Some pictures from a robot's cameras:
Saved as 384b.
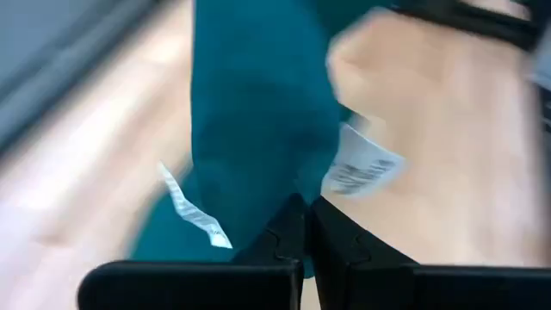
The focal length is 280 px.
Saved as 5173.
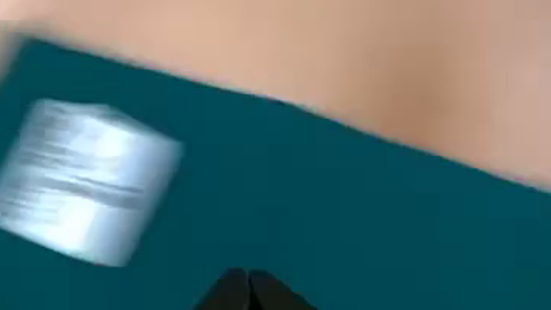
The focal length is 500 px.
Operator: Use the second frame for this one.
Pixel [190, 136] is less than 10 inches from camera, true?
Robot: Yes.
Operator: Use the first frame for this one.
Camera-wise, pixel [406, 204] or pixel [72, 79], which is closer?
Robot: pixel [406, 204]
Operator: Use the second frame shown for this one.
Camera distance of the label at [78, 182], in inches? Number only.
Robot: 7
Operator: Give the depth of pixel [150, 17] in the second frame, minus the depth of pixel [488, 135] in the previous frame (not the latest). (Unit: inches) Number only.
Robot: -10
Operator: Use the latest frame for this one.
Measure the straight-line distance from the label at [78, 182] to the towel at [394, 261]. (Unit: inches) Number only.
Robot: 5
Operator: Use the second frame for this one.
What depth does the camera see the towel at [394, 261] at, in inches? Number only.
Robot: 7
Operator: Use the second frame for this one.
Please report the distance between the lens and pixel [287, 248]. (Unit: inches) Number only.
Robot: 7
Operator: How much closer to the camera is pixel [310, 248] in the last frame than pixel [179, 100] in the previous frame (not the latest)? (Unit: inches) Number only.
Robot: 10
